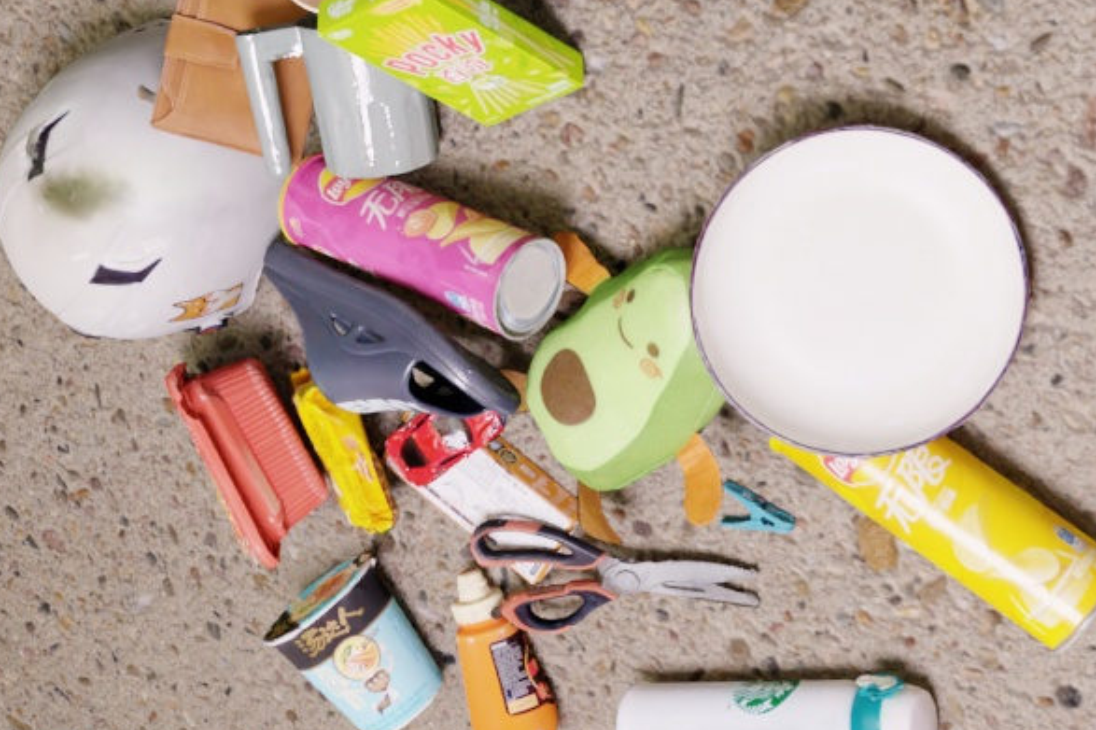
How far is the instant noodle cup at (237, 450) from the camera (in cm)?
131.6
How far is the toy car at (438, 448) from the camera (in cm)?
123.4
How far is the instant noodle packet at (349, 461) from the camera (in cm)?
130.2
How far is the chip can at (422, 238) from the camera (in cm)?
115.7
